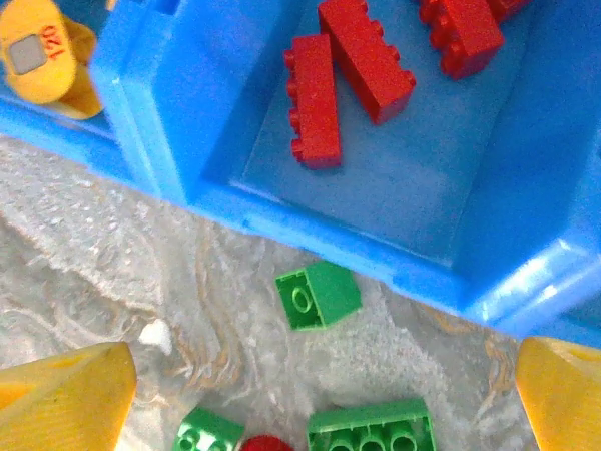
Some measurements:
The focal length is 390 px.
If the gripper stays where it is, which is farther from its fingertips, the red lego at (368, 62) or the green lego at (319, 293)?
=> The red lego.
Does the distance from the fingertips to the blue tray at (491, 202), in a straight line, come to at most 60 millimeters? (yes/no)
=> No.
